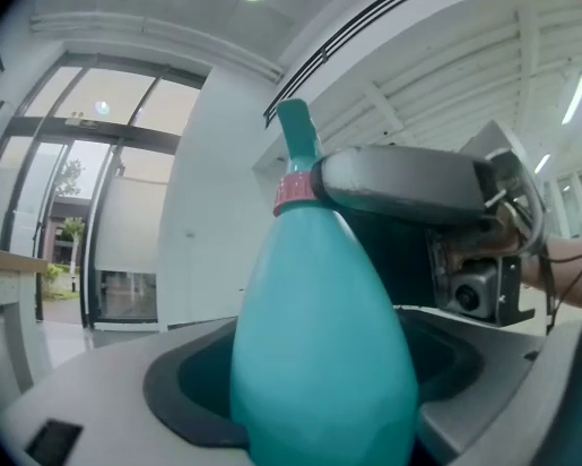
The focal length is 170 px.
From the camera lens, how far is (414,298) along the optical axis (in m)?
0.09

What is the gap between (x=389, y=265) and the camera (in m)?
0.10

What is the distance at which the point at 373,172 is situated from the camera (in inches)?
2.25

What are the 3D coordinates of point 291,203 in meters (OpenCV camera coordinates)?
(0.000, -0.015, 0.087)

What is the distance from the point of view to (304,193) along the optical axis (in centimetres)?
8.5

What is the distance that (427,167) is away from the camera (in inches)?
1.88

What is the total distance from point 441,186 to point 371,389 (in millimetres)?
71

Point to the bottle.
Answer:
(323, 377)

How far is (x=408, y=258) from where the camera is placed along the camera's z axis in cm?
8.7

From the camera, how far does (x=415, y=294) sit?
85mm

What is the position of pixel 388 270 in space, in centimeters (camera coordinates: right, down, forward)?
(6.1, 2.5, 9.6)

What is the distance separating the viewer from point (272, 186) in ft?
7.78
